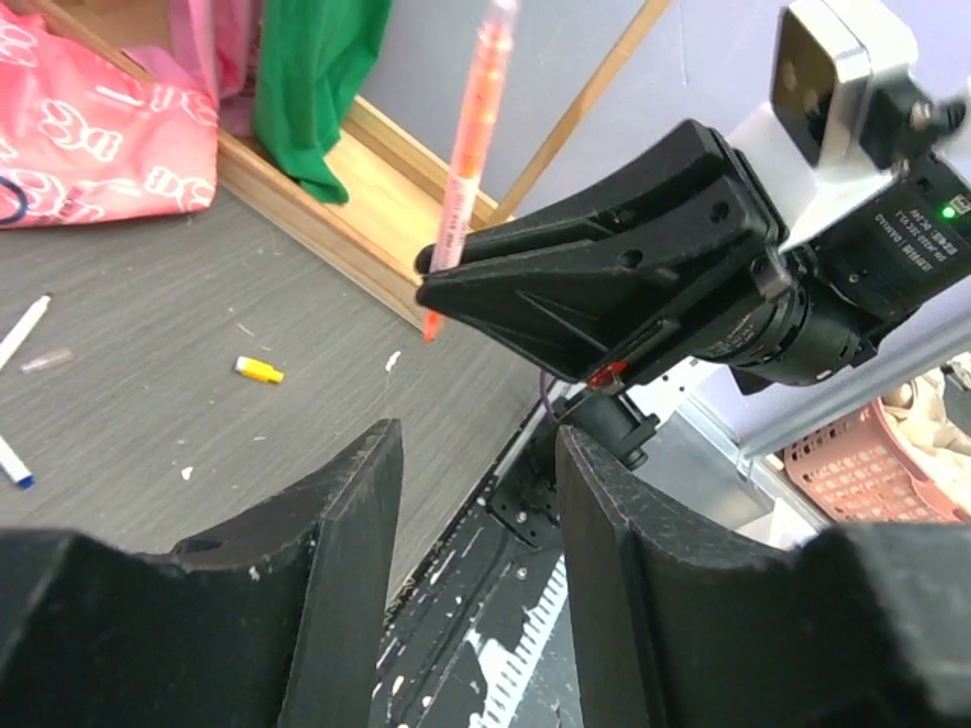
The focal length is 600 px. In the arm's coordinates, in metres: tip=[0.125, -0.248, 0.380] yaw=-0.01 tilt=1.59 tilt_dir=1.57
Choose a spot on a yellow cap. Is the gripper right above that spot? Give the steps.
Yellow cap: pixel (258, 370)
Spot straight below the gripper: (206, 701)
Error right in the picture ≈ -0.034 m, ignoring height (the point only appears right of the landing spot because of the viewpoint)
Error up in the picture ≈ 0.259 m
Picture right, in the arm's axes = (cos(yaw), sin(yaw)) = (cos(-0.01), sin(-0.01)) = (1.000, -0.010)
Picture up, in the arm's axes = (-sin(yaw), cos(yaw)) = (0.010, 1.000)
Move = error right × picture right + error up × picture up = -0.034 × (1.000, -0.010) + 0.259 × (0.010, 1.000) = (-0.031, 0.259) m
New position = tip + move = (0.125, -0.248) + (-0.031, 0.259) = (0.094, 0.011) m
Length of the move = √((-0.031)² + 0.259²) = 0.261 m
Lined up (within 0.02 m)? 0.261 ≥ 0.02, so no
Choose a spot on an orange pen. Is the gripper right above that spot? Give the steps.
Orange pen: pixel (490, 61)
Spot straight below the gripper: (206, 701)
Error right in the picture ≈ -0.026 m, ignoring height (the point only appears right of the landing spot because of the viewpoint)
Error up in the picture ≈ 0.083 m
Picture right, in the arm's axes = (cos(yaw), sin(yaw)) = (cos(-0.01), sin(-0.01)) = (1.000, -0.010)
Picture up, in the arm's axes = (-sin(yaw), cos(yaw)) = (0.010, 1.000)
Move = error right × picture right + error up × picture up = -0.026 × (1.000, -0.010) + 0.083 × (0.010, 1.000) = (-0.025, 0.083) m
New position = tip + move = (0.125, -0.248) + (-0.025, 0.083) = (0.100, -0.165) m
Length of the move = √((-0.025)² + 0.083²) = 0.087 m
Lined up (within 0.02 m)? 0.087 ≥ 0.02, so no
